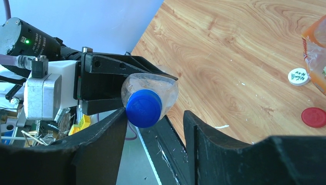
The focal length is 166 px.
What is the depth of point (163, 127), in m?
0.504
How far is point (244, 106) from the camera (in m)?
0.350
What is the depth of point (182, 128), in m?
0.454
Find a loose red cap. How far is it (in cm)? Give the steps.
Pixel: (314, 117)
Endpoints: (313, 107), (313, 127)
Apparent size = 127 - 107 = 20 px
Actual size ≈ 3.2 cm
Depth = focal length * actual size / apparent size = 166 * 3.2 / 20 = 26.6 cm
